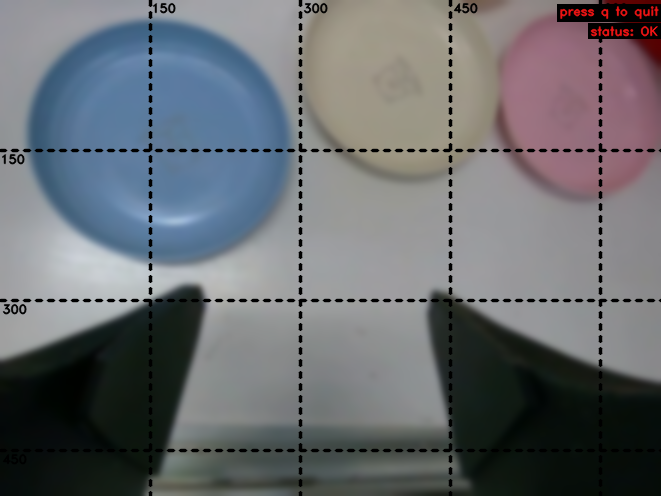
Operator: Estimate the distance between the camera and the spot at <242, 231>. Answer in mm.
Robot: 342 millimetres
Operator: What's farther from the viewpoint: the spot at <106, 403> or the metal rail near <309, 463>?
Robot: The metal rail near <309, 463>
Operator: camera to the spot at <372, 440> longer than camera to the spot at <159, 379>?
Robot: Yes
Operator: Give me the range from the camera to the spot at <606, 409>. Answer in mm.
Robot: 53 millimetres
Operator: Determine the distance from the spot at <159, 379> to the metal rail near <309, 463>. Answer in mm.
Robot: 291 millimetres
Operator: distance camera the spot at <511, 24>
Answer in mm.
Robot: 457 millimetres
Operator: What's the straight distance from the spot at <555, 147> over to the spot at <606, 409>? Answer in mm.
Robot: 465 millimetres
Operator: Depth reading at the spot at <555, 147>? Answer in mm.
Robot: 449 millimetres
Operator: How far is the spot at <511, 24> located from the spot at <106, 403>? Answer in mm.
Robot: 523 millimetres
